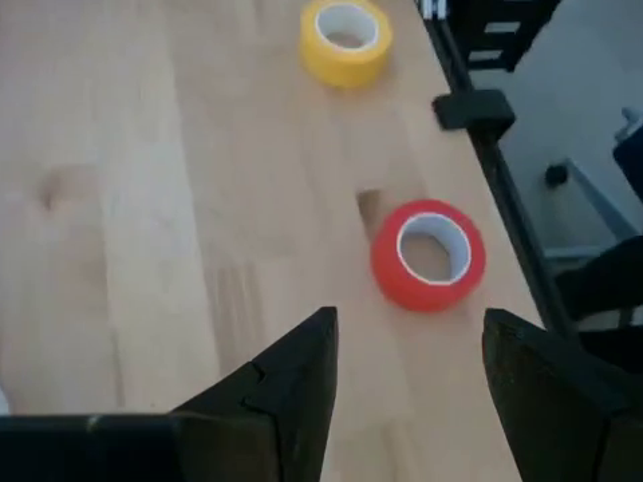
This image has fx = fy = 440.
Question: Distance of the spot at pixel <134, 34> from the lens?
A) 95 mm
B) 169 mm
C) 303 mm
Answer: C) 303 mm

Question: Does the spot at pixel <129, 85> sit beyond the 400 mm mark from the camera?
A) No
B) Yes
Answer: A) No

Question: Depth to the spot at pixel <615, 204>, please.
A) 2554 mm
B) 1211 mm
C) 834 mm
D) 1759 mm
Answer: B) 1211 mm

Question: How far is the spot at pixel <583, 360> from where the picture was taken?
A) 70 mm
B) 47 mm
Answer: A) 70 mm

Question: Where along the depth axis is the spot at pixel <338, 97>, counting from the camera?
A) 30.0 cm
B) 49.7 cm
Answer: A) 30.0 cm

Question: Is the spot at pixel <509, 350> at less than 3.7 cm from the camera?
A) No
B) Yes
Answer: A) No

